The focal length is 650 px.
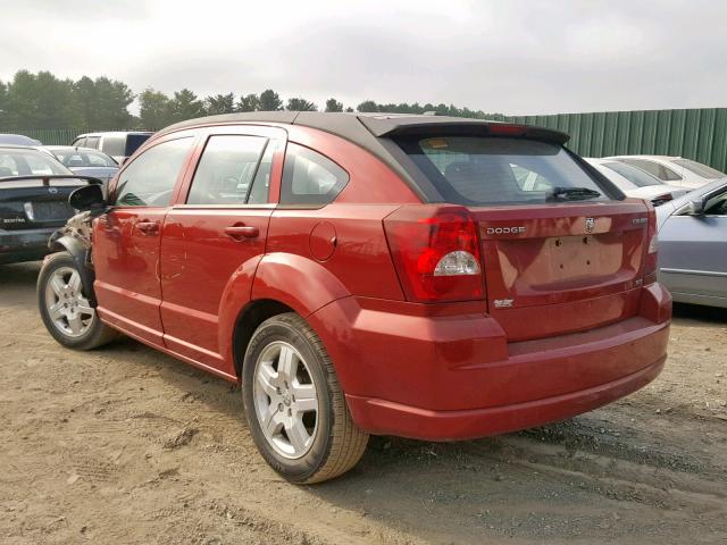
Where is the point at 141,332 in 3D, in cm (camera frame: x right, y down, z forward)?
(-141, 38, 411)

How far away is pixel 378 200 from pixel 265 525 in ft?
4.73

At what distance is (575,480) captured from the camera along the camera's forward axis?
3.09 meters

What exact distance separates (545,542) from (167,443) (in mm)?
1983

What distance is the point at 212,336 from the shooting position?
3465 millimetres

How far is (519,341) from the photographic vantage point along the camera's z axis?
2617 millimetres

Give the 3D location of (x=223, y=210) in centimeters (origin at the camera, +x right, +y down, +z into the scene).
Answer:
(-74, -33, 341)

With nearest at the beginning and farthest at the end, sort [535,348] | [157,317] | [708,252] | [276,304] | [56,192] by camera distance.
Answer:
[535,348] < [276,304] < [157,317] < [708,252] < [56,192]

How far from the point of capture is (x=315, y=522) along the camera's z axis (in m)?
2.73

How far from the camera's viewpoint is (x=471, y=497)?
2.95 meters

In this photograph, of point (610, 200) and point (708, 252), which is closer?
point (610, 200)

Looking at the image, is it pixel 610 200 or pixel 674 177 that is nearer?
pixel 610 200

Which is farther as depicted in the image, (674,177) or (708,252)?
(674,177)

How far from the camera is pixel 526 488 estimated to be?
9.91 ft

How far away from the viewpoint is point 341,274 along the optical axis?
8.81ft

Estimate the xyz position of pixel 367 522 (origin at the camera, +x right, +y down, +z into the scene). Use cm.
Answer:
(2, 106, 274)

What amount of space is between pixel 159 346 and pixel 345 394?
175 centimetres

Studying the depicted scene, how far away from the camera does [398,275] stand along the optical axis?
251 cm

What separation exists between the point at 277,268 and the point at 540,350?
1.20 m

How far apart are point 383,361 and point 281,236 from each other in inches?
32.0

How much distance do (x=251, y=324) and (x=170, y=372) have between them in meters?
1.60

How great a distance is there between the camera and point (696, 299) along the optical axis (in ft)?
19.6

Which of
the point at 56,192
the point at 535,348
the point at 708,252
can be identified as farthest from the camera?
the point at 56,192
